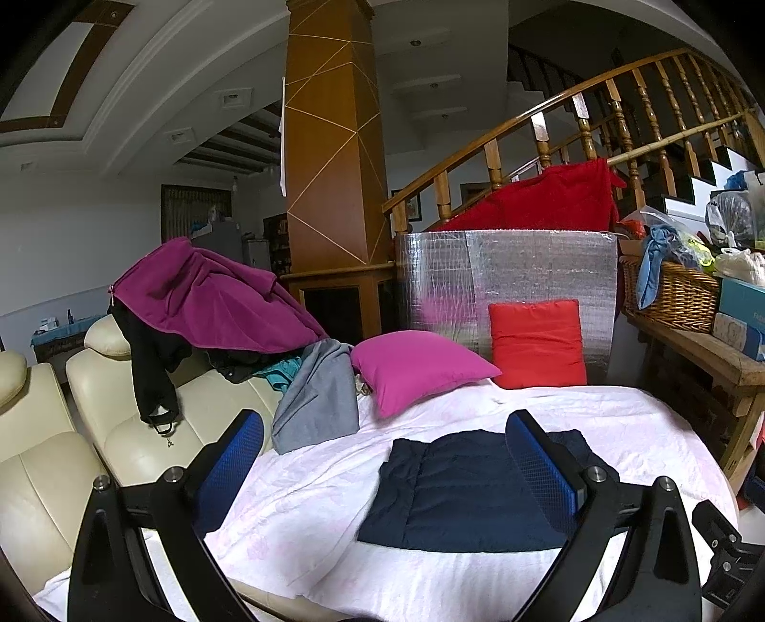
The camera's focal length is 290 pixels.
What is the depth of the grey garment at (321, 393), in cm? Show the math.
Real span ≈ 23.5 cm
Edges: (281, 399), (356, 389)
Span in pixels = sqrt((356 - 281)^2 + (399 - 389)^2) = 76 px
Distance = focal length * real span / span in pixels = 290 * 23.5 / 76 = 89.7 cm
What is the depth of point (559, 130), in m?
2.74
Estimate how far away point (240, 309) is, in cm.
73.7
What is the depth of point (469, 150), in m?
1.13
